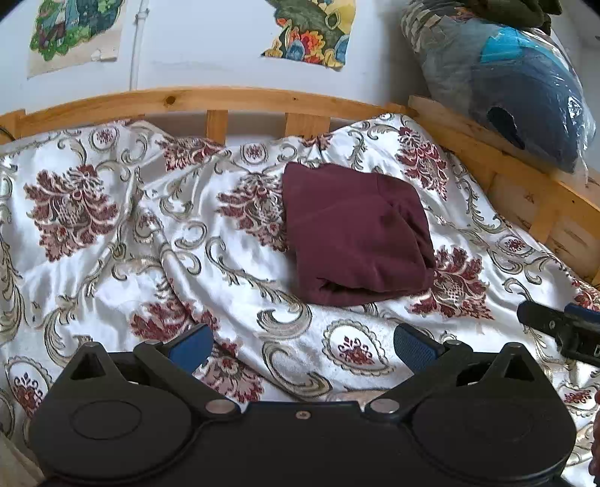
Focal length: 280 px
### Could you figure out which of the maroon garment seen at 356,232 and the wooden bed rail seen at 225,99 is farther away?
The wooden bed rail.

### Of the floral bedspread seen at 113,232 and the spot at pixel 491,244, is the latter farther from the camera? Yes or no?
Yes.

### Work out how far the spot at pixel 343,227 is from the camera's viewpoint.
14.2 inches.

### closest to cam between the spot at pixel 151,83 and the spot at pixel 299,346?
The spot at pixel 299,346.

